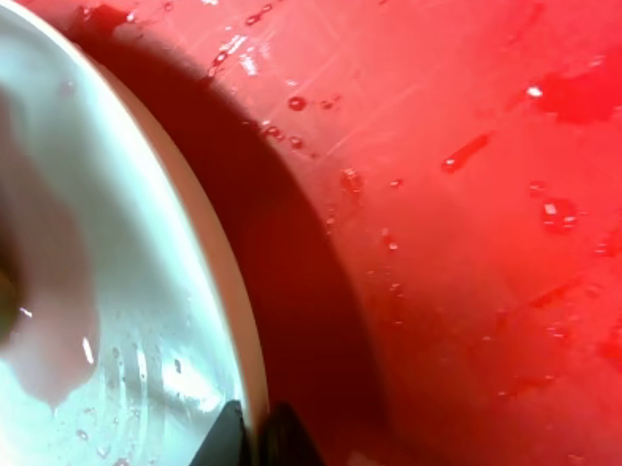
- estimated depth of point (324, 284) (centimeters): 9.6
- point (556, 322) camera depth (centimeters): 8.1
- point (467, 213) distance to camera (centimeters): 8.4
- point (359, 268)–point (348, 19) distance (centimeters): 4.2
- point (359, 268) depth (centimeters): 9.3
- 3D dist point (570, 240) to point (545, 40) (centimeters): 2.9
- point (570, 240) camera range (centimeters): 7.8
